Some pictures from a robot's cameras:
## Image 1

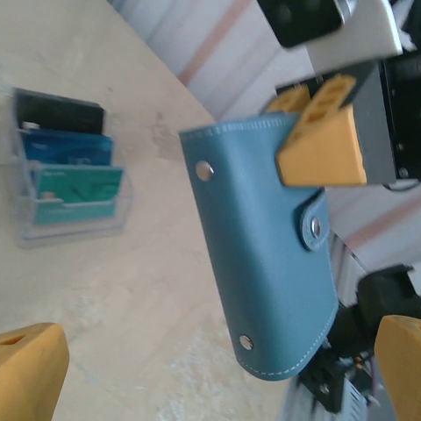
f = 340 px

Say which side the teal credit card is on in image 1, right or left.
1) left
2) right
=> 1
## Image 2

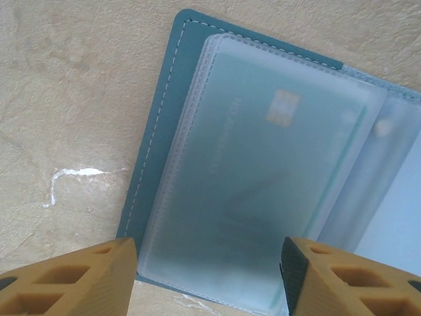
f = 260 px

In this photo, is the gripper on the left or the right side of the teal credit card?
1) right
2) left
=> 2
